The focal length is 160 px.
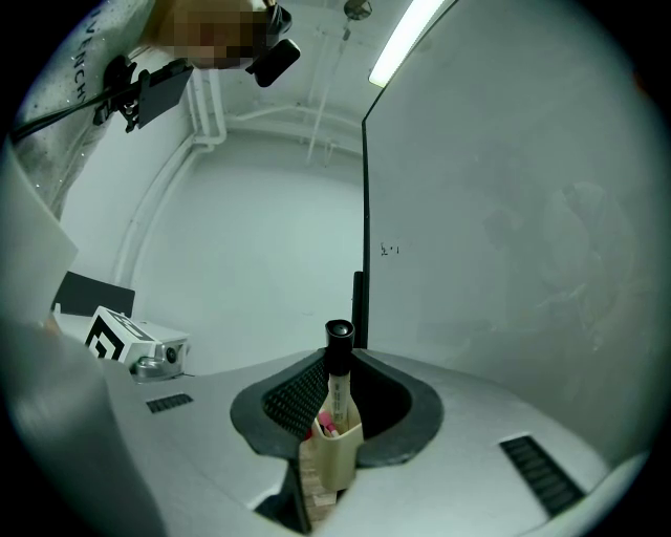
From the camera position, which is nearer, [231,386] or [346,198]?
[231,386]

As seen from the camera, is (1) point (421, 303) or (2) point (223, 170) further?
(2) point (223, 170)

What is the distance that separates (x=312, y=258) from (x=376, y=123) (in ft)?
4.144

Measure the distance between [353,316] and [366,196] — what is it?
259 millimetres

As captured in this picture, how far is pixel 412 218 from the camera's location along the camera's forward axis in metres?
0.200

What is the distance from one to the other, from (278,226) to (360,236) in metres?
0.861

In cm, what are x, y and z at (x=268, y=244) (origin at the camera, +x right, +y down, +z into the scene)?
(-64.6, -22.8, 142.0)

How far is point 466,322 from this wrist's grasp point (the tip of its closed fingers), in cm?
12.3

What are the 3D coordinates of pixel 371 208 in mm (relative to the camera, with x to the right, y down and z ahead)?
(70, -124, 309)

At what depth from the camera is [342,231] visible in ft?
5.438

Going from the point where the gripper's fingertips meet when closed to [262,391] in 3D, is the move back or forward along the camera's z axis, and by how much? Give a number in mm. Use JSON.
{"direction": "back", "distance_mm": 52}

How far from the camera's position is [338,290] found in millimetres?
1530

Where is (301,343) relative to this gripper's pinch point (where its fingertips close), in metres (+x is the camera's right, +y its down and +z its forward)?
(-0.319, 0.620, 1.235)

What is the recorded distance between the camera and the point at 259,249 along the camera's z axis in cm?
138.9

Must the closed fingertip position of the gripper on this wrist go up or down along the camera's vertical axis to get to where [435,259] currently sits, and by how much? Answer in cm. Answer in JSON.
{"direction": "up", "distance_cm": 6.4}

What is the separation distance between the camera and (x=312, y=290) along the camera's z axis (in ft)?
4.800

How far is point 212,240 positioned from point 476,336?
69.82 inches

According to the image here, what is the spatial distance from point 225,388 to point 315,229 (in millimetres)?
1632

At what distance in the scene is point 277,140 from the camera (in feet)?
5.399

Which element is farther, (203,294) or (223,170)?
(223,170)

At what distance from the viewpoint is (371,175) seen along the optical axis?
33.1cm

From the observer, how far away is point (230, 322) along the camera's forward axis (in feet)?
3.939

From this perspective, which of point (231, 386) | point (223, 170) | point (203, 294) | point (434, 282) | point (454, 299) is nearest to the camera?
point (454, 299)

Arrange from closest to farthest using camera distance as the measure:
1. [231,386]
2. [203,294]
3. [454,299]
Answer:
1. [454,299]
2. [231,386]
3. [203,294]

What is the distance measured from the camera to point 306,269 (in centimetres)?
148.2

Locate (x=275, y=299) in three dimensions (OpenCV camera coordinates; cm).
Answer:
(-55.5, 27.1, 135.0)

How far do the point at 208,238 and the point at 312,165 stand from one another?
1422mm
